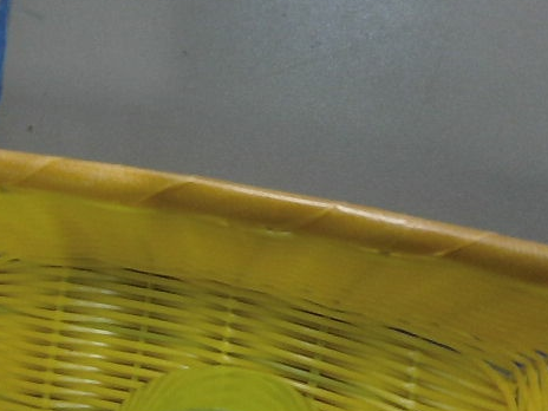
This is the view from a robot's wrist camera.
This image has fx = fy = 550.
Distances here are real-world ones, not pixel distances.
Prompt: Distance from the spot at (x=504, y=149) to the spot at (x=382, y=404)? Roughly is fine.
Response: The distance is about 118 mm.

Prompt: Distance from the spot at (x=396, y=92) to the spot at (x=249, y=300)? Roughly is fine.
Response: The distance is about 108 mm.

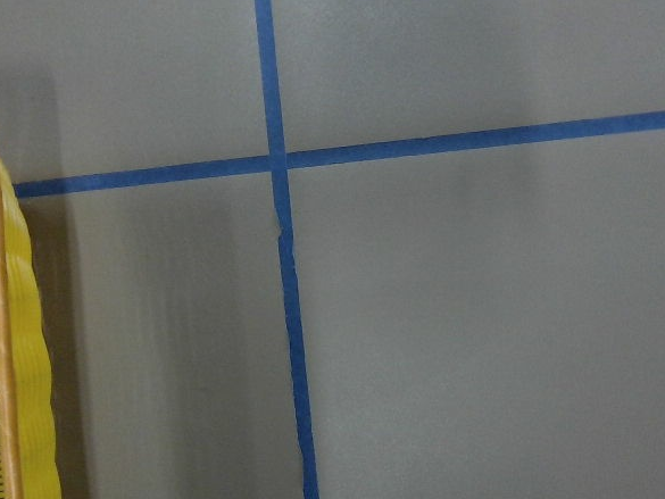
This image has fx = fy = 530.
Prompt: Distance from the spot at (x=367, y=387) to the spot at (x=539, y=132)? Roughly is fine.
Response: The distance is about 188 mm.

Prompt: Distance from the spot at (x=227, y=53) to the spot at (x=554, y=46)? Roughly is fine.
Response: The distance is about 197 mm.

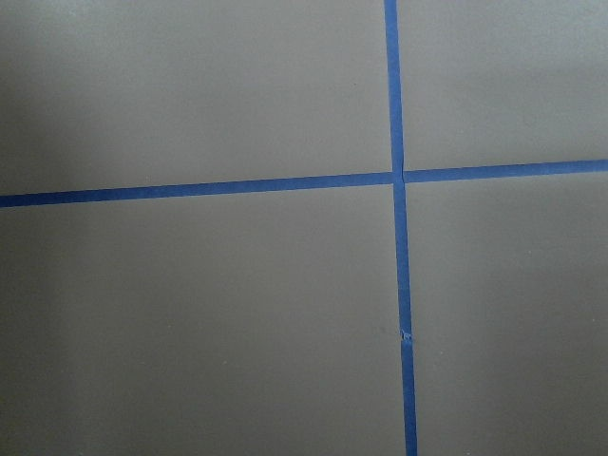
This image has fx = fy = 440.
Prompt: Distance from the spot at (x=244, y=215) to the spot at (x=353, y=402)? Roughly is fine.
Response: The distance is about 185 mm.

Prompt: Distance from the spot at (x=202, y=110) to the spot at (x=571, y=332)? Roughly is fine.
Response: The distance is about 360 mm.

